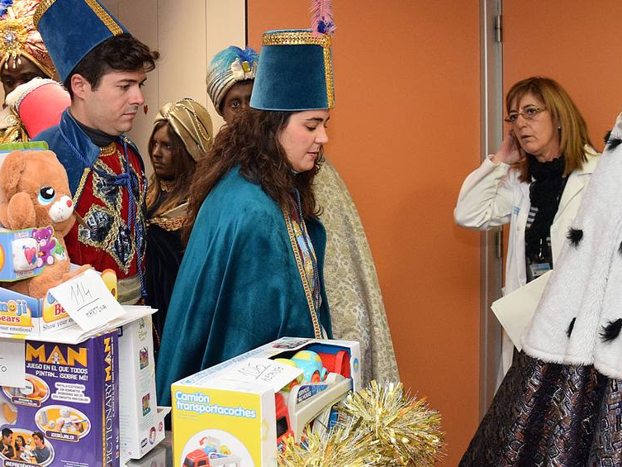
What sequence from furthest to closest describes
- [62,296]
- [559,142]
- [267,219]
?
1. [559,142]
2. [267,219]
3. [62,296]

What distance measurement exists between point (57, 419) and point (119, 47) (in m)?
1.22

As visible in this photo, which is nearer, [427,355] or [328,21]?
[328,21]

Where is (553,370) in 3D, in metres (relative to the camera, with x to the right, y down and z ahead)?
(0.57, 0.32, 2.38)

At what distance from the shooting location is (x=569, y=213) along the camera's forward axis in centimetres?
360

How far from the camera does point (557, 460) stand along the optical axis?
229 cm

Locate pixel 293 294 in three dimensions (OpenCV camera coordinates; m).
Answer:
(-0.04, 0.14, 2.27)

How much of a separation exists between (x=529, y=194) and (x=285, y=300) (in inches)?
74.0

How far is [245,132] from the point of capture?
2489 millimetres

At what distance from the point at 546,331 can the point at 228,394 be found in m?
1.07

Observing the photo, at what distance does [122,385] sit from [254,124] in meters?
0.89

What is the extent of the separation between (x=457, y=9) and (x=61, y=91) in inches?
77.6

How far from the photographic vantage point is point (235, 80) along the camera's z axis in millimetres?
3640

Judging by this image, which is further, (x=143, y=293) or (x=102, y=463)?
(x=143, y=293)

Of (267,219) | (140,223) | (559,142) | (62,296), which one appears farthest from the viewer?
(559,142)

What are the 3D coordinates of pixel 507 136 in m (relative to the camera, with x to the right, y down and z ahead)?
(0.77, -0.38, 3.98)

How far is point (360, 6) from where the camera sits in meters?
4.23

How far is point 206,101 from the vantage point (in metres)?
4.54

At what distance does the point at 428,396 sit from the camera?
4.46m

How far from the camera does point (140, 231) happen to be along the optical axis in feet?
9.17

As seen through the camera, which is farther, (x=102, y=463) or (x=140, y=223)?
(x=140, y=223)

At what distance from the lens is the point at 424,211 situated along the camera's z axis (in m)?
4.47

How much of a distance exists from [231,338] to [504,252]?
2584 millimetres
